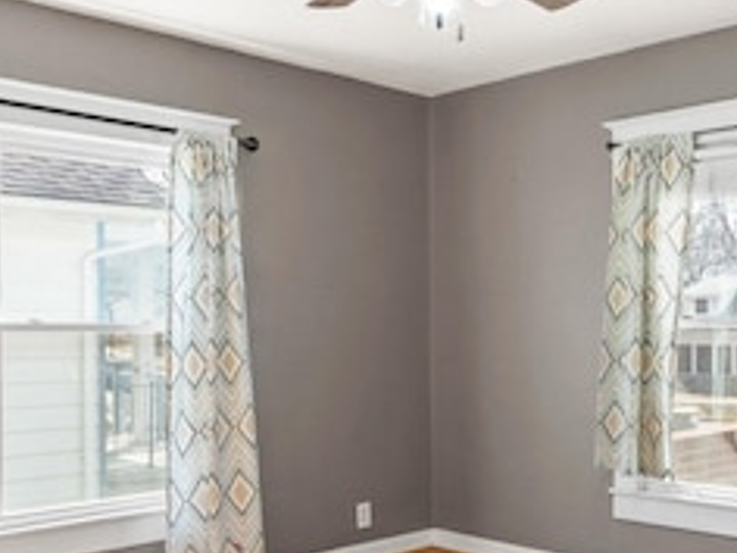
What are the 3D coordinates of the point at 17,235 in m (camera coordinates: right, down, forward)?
(-1.38, -0.15, 4.24)

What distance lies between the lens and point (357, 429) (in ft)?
17.1

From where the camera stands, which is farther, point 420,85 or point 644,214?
point 420,85

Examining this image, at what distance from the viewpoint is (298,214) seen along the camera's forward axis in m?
5.03

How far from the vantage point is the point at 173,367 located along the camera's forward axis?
14.6 feet

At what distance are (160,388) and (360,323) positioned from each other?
3.71ft

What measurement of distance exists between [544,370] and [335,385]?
1.09 meters

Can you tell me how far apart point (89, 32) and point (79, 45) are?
7 cm

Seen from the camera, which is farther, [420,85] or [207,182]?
[420,85]

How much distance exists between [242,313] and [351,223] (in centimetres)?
94

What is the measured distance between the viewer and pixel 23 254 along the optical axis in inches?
168

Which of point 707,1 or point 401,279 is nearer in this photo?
point 707,1

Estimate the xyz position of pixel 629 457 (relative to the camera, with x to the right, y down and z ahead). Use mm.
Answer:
(1224, 849, 4374)

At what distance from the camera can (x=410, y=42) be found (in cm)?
463

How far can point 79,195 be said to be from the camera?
4.43 metres

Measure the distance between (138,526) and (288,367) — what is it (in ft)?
3.37

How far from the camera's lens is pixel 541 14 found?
13.5 feet

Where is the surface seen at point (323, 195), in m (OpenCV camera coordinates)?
(-0.20, -0.41, 5.14)

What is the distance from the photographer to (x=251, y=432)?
457 cm

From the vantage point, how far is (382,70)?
203 inches

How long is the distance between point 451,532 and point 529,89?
2.47 metres
